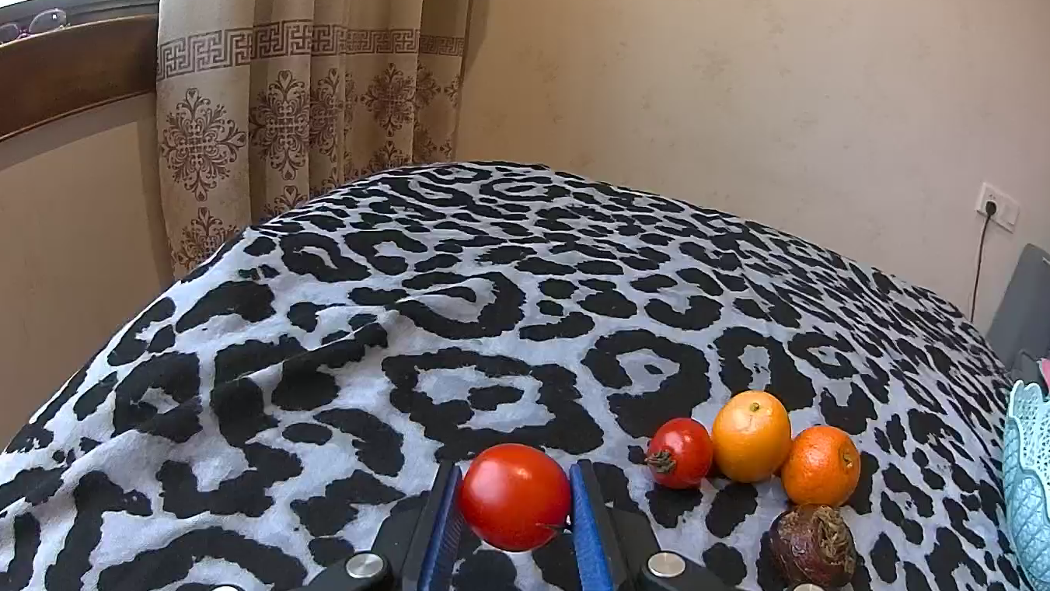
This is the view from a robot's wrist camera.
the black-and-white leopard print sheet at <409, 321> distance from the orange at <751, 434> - 17cm.
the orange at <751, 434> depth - 18cm.
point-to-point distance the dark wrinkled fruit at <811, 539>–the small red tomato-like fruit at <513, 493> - 12cm.
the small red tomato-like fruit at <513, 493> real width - 3cm.
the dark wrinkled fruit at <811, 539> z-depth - 15cm.
